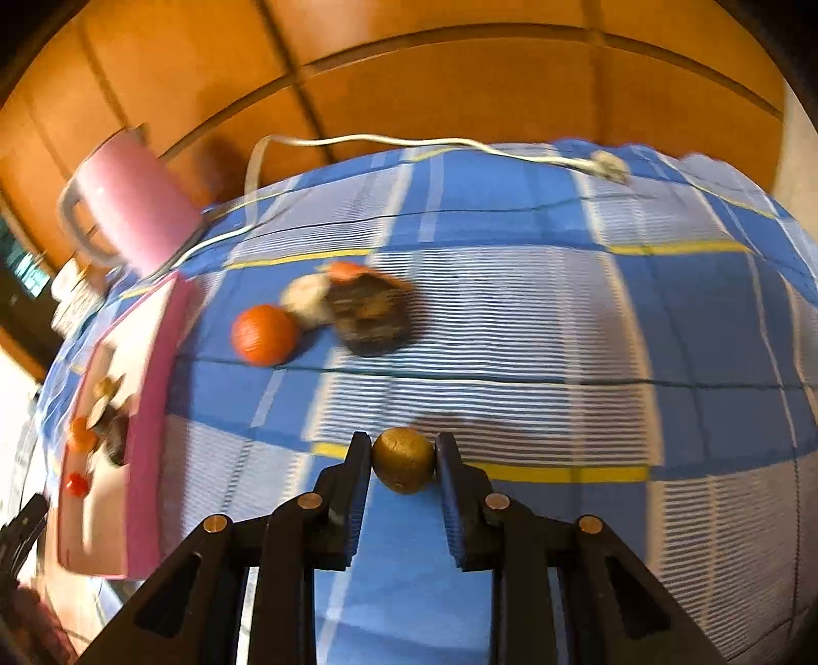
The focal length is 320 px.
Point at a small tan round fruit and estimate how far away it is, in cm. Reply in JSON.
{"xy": [402, 451], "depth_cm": 10.9}
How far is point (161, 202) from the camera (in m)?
0.30
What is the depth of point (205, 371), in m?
0.21
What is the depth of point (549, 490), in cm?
11.4
